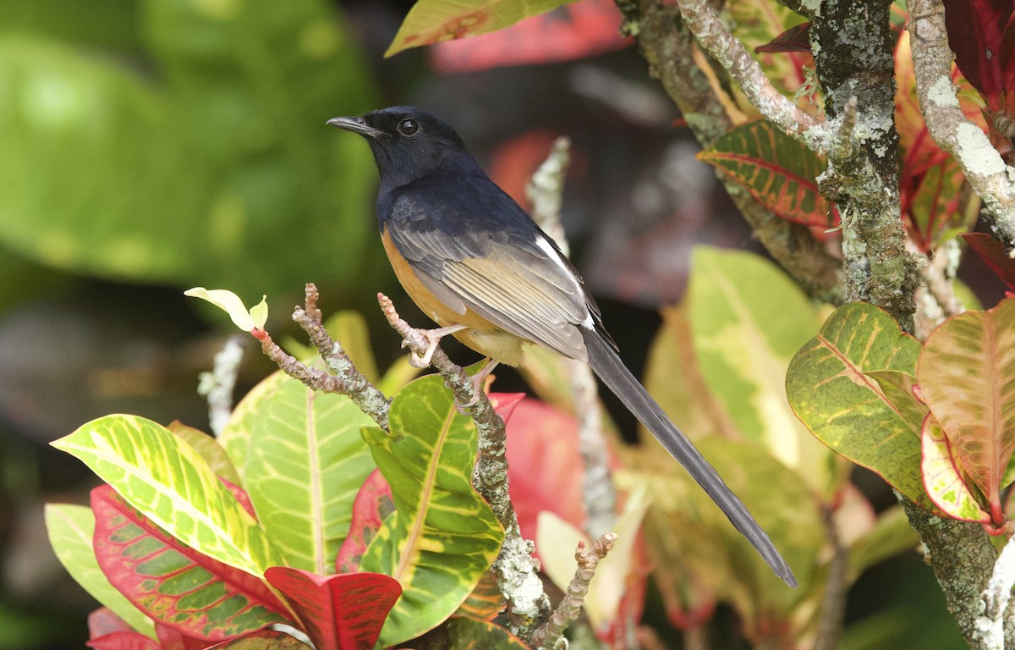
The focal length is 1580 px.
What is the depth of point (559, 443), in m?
0.60
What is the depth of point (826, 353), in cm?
44.0
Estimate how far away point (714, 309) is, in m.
0.61
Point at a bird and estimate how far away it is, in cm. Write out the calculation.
Location: (506, 276)
Edges: (347, 118), (793, 585)
Size in the image = sqrt((793 - 347)^2 + (585 - 118)^2) = 646 px
True size: about 23.5 cm
Distance from the camera = focal length * true size / size in the image = 1580 * 23.5 / 646 = 57.5 cm
